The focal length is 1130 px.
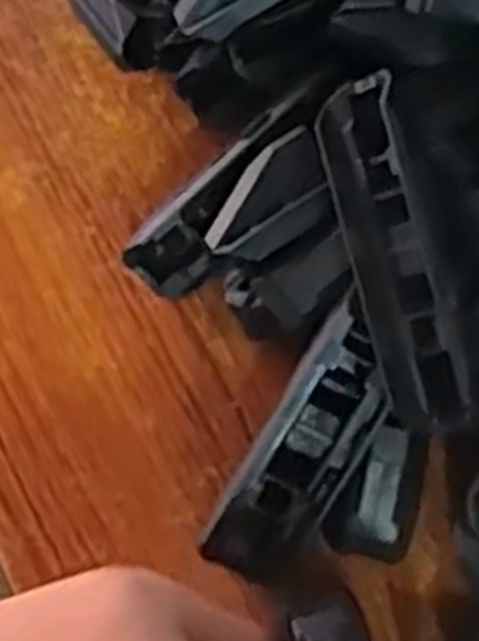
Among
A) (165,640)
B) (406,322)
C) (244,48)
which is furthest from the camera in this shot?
(244,48)

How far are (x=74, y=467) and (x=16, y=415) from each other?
0.02 metres

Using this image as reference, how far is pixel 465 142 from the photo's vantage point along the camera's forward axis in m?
0.25

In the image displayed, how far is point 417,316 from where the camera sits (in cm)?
23.7

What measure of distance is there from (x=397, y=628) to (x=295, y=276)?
0.08 metres

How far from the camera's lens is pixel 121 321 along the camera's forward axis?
0.929 feet

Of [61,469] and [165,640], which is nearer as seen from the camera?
[165,640]

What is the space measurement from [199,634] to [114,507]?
60 millimetres

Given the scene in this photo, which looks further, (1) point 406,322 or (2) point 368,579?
(2) point 368,579

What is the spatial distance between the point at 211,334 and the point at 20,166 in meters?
0.07

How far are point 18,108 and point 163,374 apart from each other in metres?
0.08

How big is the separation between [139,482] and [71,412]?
0.02m

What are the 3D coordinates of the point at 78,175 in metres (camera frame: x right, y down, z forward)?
(-0.042, -0.038, 0.293)

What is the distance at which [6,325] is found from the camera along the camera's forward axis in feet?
0.92

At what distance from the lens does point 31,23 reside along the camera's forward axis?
0.30 m

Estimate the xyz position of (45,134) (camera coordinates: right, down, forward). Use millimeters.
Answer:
(-51, -49, 295)

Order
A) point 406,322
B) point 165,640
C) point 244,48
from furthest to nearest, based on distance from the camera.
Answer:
point 244,48, point 406,322, point 165,640

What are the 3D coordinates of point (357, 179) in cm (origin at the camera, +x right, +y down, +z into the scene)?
(2.5, -3.0, 23.8)

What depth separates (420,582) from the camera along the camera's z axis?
27.1cm

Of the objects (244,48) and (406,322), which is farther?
(244,48)

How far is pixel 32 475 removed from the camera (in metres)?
0.28

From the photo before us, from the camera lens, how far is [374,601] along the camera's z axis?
270mm

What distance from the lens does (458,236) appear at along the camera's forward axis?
236 millimetres
